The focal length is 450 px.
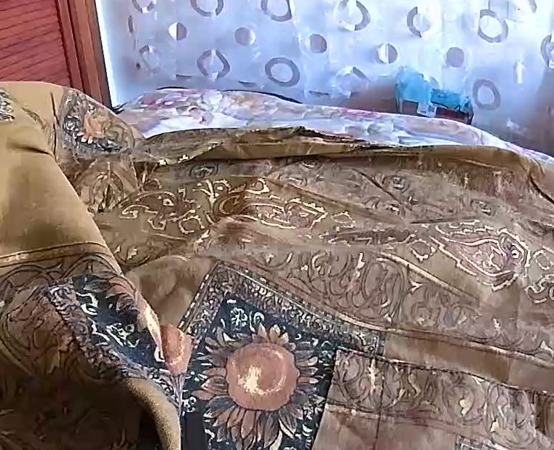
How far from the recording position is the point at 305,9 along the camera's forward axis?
1819mm

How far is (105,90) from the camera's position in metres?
2.160

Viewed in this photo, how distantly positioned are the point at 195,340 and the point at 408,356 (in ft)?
0.320

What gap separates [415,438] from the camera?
15.8 cm

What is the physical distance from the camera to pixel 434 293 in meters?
0.224

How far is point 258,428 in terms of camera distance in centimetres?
16.0

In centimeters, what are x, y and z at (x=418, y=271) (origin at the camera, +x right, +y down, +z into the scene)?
(7.7, 2.2, 23.4)

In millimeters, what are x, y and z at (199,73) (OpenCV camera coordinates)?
(-337, -746, 2077)

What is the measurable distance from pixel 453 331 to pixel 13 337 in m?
0.193

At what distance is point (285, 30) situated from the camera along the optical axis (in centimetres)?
188.8

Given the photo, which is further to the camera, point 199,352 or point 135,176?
point 135,176

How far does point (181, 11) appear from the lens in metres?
1.928

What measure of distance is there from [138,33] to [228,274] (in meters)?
2.148

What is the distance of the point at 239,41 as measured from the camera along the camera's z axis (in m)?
1.957

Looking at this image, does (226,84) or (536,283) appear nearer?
(536,283)

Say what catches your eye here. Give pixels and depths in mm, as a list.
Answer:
- brown patterned garment (429, 326): 209 mm

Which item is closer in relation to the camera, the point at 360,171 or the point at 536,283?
the point at 536,283

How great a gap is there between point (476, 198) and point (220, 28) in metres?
1.884
